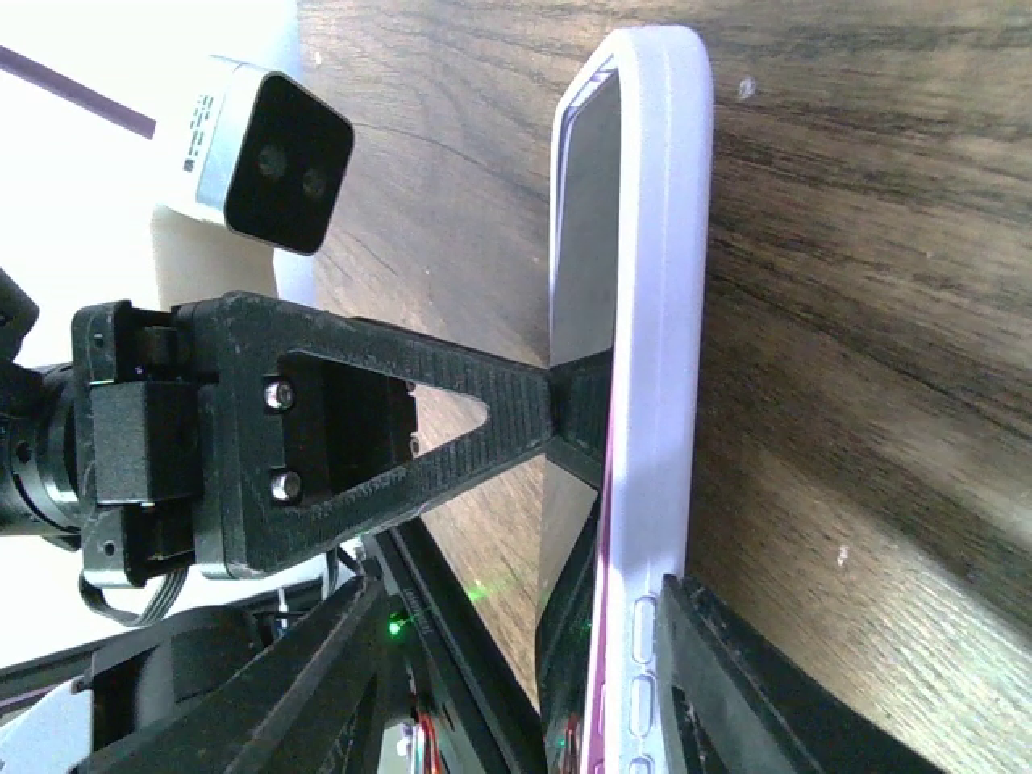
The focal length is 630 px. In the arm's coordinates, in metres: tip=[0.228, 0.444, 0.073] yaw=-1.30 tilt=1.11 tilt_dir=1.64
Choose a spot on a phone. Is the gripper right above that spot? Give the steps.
Phone: pixel (632, 136)
Spot straight below the gripper: (781, 534)
Offset right in the picture ≈ -0.014 m
Offset up in the picture ≈ 0.070 m
Picture right, in the arm's axes = (cos(yaw), sin(yaw)) = (cos(-1.30), sin(-1.30)) = (0.267, -0.964)
Picture up, in the arm's axes = (-sin(yaw), cos(yaw)) = (0.964, 0.267)
Move = offset right × picture right + offset up × picture up = -0.014 × (0.267, -0.964) + 0.070 × (0.964, 0.267) = (0.064, 0.032) m
Target = tip + move = (0.228, 0.444) + (0.064, 0.032) = (0.292, 0.476) m
Length of the move = √(0.064² + 0.032²) = 0.072 m
Lined up (within 0.02 m)? 0.072 ≥ 0.02, so no
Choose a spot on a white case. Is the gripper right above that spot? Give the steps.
White case: pixel (661, 63)
Spot straight below the gripper: (781, 534)
Offset right in the picture ≈ -0.013 m
Offset up in the picture ≈ 0.081 m
Picture right, in the arm's axes = (cos(yaw), sin(yaw)) = (cos(-1.30), sin(-1.30)) = (0.267, -0.964)
Picture up, in the arm's axes = (-sin(yaw), cos(yaw)) = (0.964, 0.267)
Move = offset right × picture right + offset up × picture up = -0.013 × (0.267, -0.964) + 0.081 × (0.964, 0.267) = (0.075, 0.034) m
Target = tip + move = (0.228, 0.444) + (0.075, 0.034) = (0.303, 0.478) m
Length of the move = √(0.075² + 0.034²) = 0.082 m
Lined up (within 0.02 m)? 0.082 ≥ 0.02, so no
